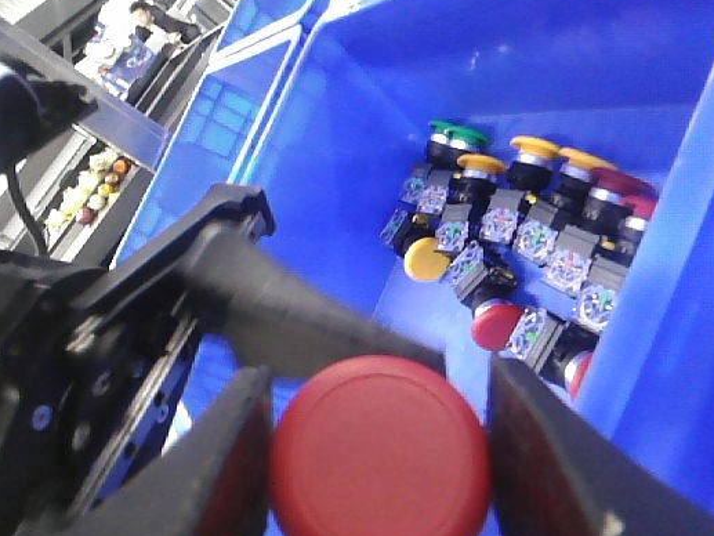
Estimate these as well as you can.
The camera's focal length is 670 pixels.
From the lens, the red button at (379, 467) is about 9.9 cm away.
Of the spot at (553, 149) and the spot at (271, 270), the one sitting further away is the spot at (553, 149).
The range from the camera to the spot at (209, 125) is 96.5 cm.
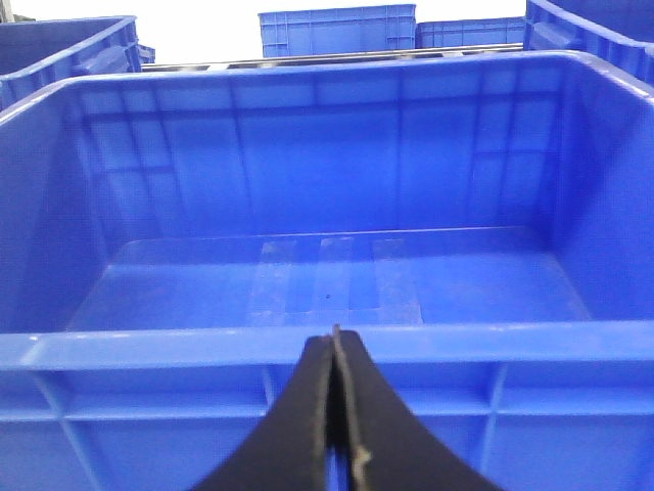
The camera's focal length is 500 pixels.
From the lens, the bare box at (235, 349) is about 14.8 cm away.
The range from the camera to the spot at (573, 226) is 38.1 cm.
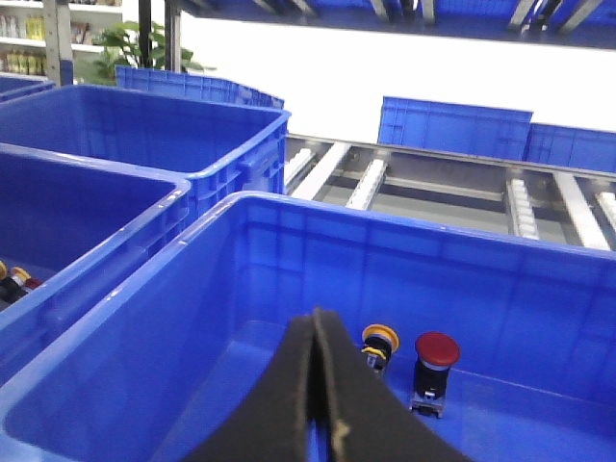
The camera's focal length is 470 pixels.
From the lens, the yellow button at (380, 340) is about 46.0 cm away.
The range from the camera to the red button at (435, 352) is 39.6 cm.
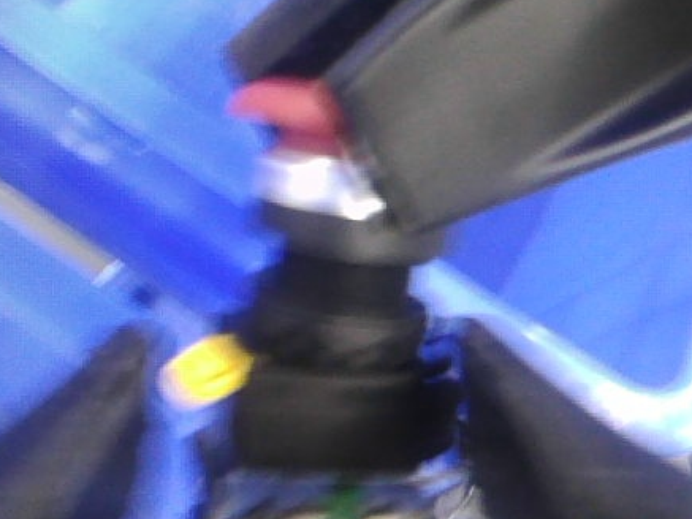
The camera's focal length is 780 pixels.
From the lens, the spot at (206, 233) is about 19.7 cm away.
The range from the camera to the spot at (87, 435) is 8.0 cm.
